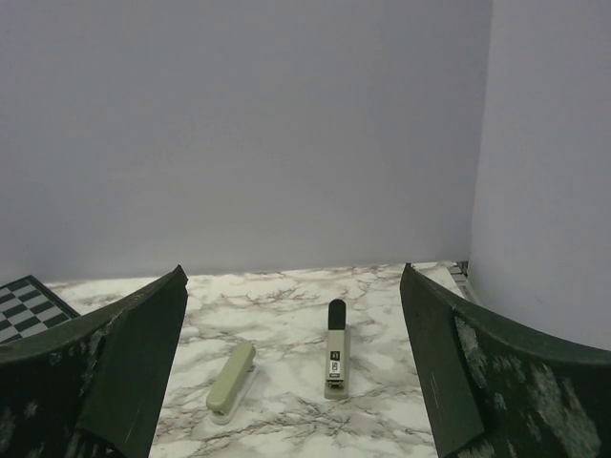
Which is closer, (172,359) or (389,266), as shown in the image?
(172,359)

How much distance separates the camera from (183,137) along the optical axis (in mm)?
711

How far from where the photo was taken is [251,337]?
626 mm

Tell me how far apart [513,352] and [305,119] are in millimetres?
663

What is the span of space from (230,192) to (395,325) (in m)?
0.406

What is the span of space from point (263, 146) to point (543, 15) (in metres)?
0.472

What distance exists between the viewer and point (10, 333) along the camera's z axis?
2.126 feet

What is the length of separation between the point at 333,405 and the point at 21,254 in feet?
2.546

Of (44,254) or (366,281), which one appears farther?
(44,254)

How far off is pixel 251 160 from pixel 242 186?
5.7 cm

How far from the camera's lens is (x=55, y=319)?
677 millimetres

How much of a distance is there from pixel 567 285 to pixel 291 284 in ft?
1.535

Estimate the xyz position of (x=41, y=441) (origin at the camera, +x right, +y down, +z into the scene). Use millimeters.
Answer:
(-50, 39, 69)

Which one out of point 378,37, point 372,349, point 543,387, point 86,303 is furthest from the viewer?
point 86,303

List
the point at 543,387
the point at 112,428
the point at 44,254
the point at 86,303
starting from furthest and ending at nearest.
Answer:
1. the point at 44,254
2. the point at 86,303
3. the point at 112,428
4. the point at 543,387

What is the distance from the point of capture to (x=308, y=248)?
2.644 feet

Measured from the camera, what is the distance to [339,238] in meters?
0.795

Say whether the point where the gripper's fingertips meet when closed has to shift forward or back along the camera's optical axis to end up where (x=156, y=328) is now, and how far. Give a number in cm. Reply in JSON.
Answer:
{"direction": "back", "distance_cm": 3.0}

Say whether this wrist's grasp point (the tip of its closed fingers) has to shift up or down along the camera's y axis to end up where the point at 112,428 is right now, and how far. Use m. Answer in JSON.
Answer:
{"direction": "down", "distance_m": 0.030}

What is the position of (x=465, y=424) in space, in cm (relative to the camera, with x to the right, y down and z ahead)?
(3.8, 4.7, 9.1)

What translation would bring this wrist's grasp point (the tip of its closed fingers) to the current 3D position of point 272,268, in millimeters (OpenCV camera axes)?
(-72, 63, 679)

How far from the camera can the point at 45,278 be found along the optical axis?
85.3 centimetres

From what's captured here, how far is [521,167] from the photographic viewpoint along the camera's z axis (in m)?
0.570

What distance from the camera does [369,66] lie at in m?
0.651

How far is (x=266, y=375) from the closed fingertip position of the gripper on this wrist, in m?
0.444

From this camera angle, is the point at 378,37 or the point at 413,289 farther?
the point at 378,37

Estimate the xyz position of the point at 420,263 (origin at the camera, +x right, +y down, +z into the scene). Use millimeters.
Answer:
(241, 70, 804)
